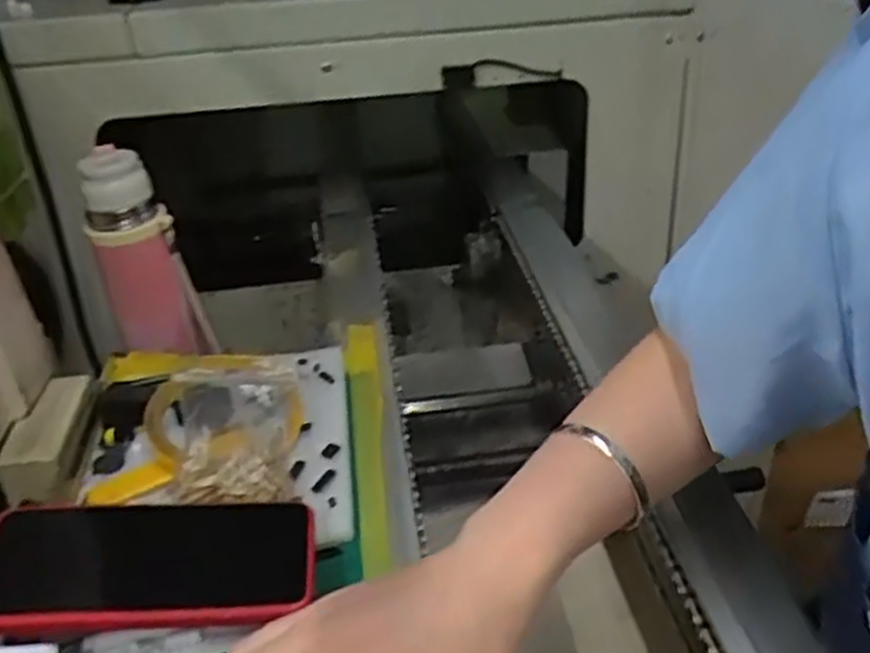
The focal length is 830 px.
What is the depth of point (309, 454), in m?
0.51
